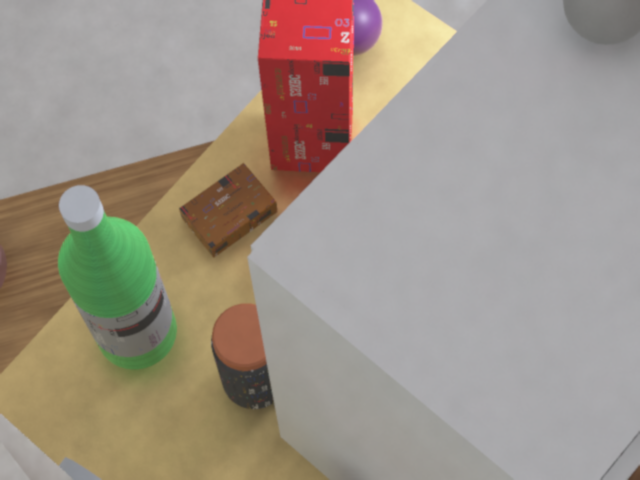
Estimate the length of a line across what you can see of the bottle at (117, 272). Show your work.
Physical size ≈ 7.3 cm
Edges: (72, 297), (152, 254)
Apparent size = √((152 - 72)² + (297 - 254)²) = 91 px
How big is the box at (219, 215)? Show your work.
Physical size ≈ 7.9 cm
Edges: (195, 233), (262, 185)
Apparent size = √((262 - 195)² + (233 - 185)²) = 82 px
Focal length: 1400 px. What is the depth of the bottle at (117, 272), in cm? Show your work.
Depth = focal length × physical size / apparent size = 1400 × 7.3 / 91 = 112.3 cm
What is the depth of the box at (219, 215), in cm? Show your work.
Depth = focal length × physical size / apparent size = 1400 × 7.9 / 82 = 134.9 cm
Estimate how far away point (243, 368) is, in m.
1.17
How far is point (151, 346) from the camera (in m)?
1.26
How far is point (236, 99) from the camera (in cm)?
231.4
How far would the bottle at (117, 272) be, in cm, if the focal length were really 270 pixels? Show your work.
Depth = focal length × physical size / apparent size = 270 × 7.3 / 91 = 21.7 cm
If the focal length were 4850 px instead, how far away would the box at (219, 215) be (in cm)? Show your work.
Depth = focal length × physical size / apparent size = 4850 × 7.9 / 82 = 467.3 cm
